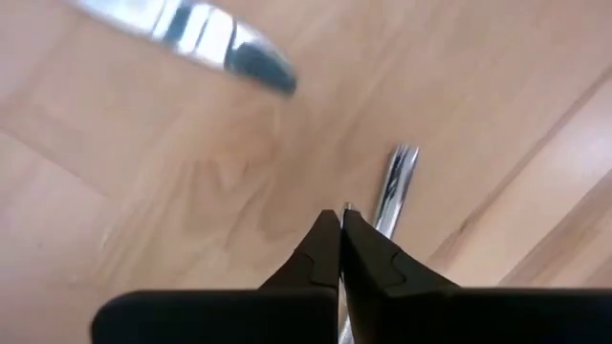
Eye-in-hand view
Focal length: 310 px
Q1. what depth is the spot at pixel (19, 258) at
In cm, please.
A1. 13.2

Q2. what depth is the spot at pixel (541, 262) at
In cm, please.
A2. 17.7

Q3. what depth is the spot at pixel (121, 87) at
In cm, please.
A3. 12.2

Q4. what depth is the spot at pixel (566, 135) at
In cm, please.
A4. 15.8

Q5. what depth is the spot at pixel (153, 206) at
In cm, please.
A5. 13.5

Q6. what depth is the spot at pixel (214, 123) at
In cm, please.
A6. 13.1

Q7. Estimate how far from the lens the spot at pixel (591, 216) is. In cm, please.
A7. 17.4

